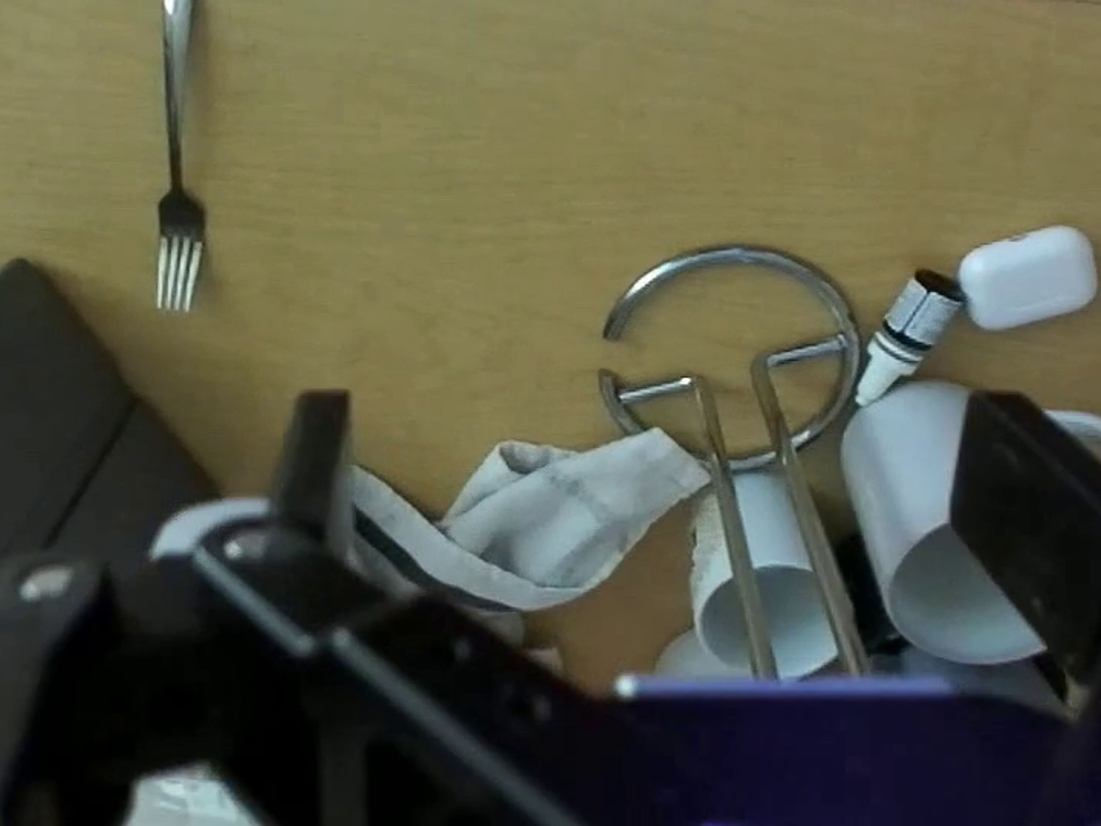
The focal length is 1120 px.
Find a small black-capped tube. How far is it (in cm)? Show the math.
Pixel: (904, 332)
Opposite edges: (858, 404), (945, 279)
Span in pixels = √((945 − 858)² + (404 − 279)²) = 152 px
Actual span ≈ 8.1 cm
Depth = focal length × actual span / span in pixels = 1120 × 8.1 / 152 = 59.7 cm
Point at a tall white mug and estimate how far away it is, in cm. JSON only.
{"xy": [913, 470], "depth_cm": 54.5}
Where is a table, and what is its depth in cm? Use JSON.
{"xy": [444, 89], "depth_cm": 54.7}
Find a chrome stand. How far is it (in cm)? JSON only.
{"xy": [791, 458], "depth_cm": 60.5}
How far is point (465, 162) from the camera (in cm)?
56.5
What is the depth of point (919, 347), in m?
0.564
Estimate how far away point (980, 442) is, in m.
0.153
